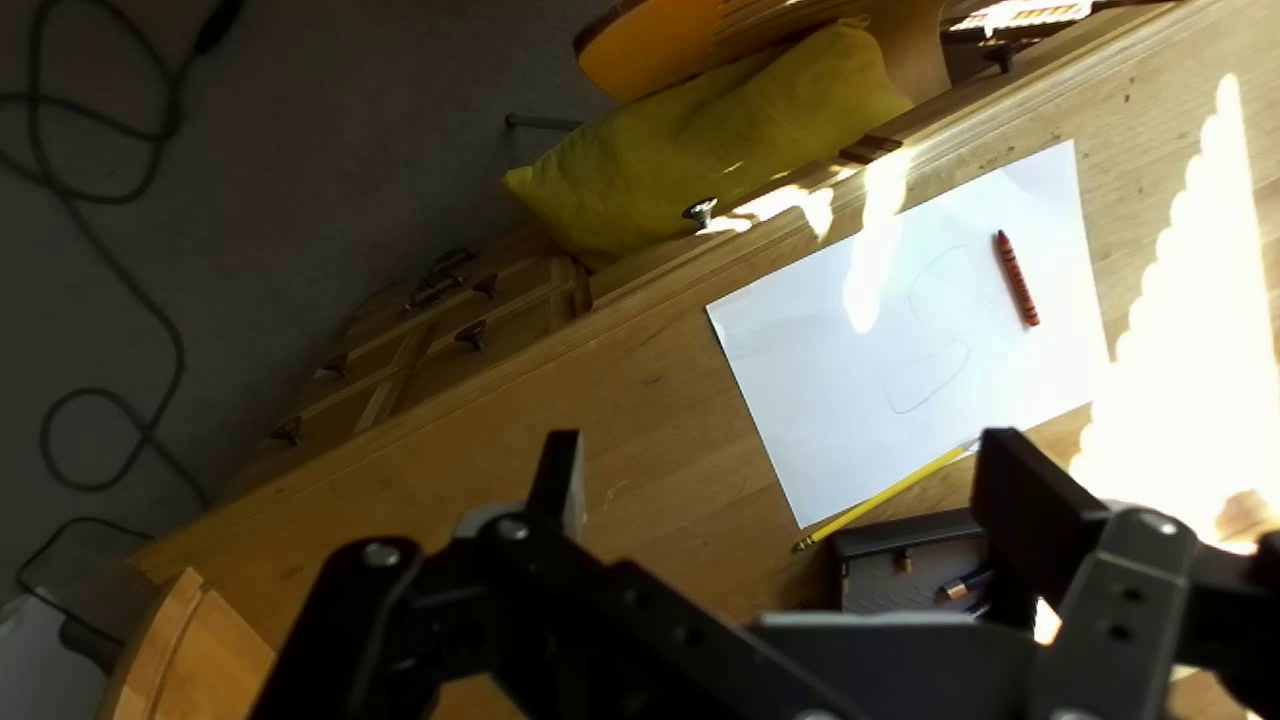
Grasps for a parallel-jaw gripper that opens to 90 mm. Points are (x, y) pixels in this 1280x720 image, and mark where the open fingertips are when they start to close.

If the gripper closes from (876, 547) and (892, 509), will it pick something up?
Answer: Yes

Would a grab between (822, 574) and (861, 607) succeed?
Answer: No

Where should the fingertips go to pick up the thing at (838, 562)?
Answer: [[818, 610], [866, 571]]

